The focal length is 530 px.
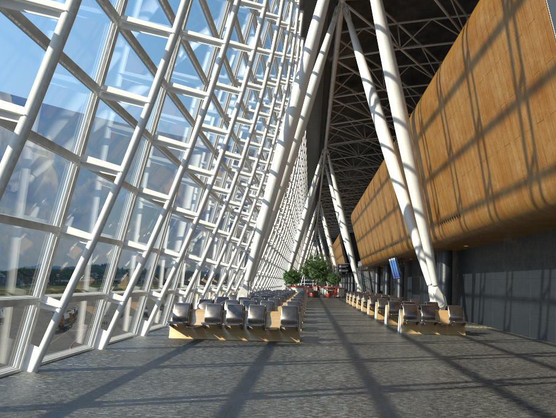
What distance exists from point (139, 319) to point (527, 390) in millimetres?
9209

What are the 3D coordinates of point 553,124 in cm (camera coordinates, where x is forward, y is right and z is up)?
(1005, 511, 154)

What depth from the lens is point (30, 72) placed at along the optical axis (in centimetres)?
663

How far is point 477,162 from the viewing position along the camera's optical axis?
14295 mm

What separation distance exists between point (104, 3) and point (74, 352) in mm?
5991

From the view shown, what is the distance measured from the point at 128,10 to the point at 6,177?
4.49m

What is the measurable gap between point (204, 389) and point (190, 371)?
141 centimetres

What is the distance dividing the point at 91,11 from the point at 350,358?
288 inches

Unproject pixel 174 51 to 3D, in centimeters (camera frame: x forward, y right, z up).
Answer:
(1120, -211, 319)

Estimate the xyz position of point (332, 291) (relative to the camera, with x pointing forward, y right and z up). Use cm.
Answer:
(5662, 588, -897)

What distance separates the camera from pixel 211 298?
2284cm

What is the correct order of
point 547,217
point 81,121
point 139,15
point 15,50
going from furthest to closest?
point 547,217
point 139,15
point 81,121
point 15,50

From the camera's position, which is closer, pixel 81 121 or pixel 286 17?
pixel 81 121

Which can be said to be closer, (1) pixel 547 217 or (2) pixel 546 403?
(2) pixel 546 403

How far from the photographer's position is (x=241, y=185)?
71.5ft

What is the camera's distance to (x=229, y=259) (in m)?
24.9

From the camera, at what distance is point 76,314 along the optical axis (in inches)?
374

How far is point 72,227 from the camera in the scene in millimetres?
8050

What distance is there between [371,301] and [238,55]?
1327cm

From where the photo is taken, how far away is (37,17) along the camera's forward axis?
6.53 meters

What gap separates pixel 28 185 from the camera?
23.3ft

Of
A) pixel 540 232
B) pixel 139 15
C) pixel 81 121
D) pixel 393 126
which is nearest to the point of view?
pixel 81 121

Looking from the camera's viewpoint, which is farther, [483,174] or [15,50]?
[483,174]
